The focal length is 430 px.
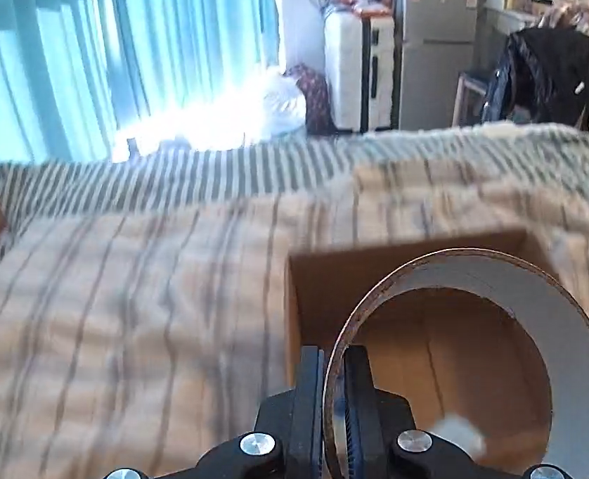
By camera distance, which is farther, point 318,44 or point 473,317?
point 318,44

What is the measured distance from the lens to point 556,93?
1248mm

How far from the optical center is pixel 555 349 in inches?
4.05

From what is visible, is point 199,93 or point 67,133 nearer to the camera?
point 67,133

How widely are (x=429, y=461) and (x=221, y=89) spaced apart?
8.328ft

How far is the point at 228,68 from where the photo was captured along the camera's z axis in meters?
2.329

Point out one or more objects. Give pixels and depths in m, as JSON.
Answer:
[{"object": "bed", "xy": [100, 330], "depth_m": 0.392}, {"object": "suitcase", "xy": [360, 77], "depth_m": 1.945}, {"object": "open cardboard box", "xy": [318, 288], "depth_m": 0.374}, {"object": "wide tape roll", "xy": [578, 359], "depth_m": 0.098}]

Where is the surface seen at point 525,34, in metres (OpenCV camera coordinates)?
(0.809, -0.744, 1.259)

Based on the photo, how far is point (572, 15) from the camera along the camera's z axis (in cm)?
121.1

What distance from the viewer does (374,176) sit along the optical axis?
0.562m

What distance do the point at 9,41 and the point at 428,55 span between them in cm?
178.8

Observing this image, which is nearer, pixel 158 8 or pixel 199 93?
pixel 158 8

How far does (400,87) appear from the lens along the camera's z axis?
6.544 feet

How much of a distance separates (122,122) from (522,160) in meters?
2.221

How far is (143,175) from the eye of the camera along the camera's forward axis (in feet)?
2.108

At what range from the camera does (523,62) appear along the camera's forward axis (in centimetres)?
129.7

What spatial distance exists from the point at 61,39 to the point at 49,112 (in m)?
0.335

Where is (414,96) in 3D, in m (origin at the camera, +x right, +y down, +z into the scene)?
(0.588, -0.720, 2.018)
